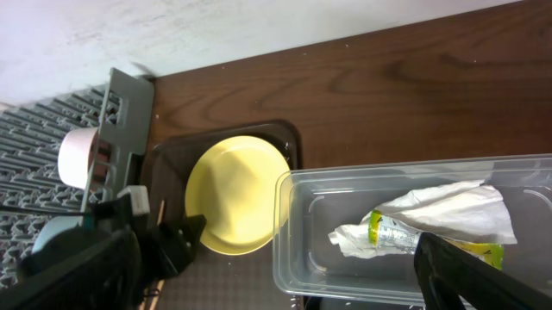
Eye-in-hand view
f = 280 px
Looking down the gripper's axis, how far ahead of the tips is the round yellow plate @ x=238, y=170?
13.3 in
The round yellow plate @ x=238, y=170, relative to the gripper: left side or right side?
left
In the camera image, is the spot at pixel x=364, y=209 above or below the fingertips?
above
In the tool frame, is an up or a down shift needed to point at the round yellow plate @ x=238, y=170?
down
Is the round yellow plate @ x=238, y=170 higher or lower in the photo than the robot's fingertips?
higher
